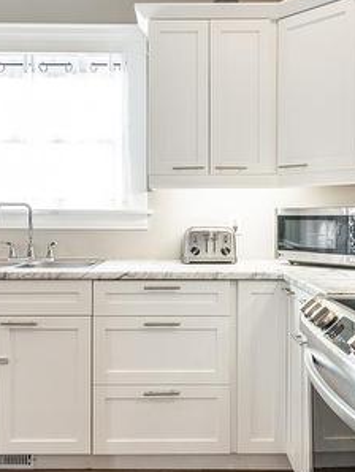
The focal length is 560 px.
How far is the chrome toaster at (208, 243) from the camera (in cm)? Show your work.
Edge pixels: (181, 245), (236, 245)
True size ≈ 28.7 cm
Size in pixels = 236 - 181 = 55 px
Depth = focal length · true size / size in pixels = 560 · 28.7 / 55 = 292.2 cm
